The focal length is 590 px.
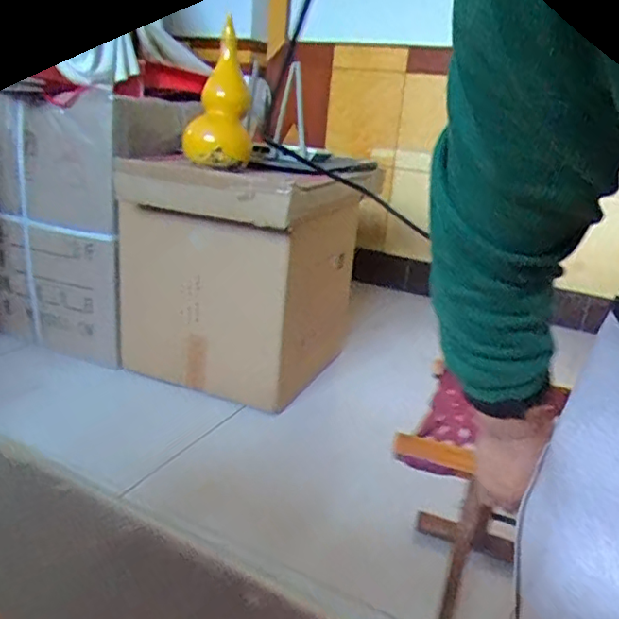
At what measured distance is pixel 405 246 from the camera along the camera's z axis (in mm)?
1988

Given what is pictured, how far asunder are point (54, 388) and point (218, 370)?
35.4 cm

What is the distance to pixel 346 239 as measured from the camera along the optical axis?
1321mm

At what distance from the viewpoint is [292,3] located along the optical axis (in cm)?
202.9

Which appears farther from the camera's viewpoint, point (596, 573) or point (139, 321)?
point (139, 321)

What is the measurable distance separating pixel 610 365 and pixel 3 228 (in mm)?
1090

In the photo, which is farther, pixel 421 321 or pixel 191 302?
pixel 421 321

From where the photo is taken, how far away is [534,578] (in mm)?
432

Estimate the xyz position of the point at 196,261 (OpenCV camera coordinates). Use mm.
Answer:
(-222, -94, 1146)

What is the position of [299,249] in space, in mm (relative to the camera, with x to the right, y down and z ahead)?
(-19, -112, 1088)

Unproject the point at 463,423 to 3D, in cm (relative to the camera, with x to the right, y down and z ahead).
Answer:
(17.8, 13.2, 67.6)

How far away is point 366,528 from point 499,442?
0.82 metres

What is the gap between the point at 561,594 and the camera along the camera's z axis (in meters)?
0.40

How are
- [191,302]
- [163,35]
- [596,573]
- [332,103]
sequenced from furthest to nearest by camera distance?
[332,103]
[163,35]
[191,302]
[596,573]

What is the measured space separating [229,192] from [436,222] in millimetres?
672

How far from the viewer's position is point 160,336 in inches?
47.67

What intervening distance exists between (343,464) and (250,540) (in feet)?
0.90

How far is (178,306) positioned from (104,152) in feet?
1.24

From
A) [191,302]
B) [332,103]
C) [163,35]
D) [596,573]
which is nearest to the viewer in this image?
[596,573]

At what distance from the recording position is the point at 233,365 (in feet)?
3.81

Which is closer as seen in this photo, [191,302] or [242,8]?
[191,302]

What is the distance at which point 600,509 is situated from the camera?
1.205 feet

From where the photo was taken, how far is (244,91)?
1156 millimetres
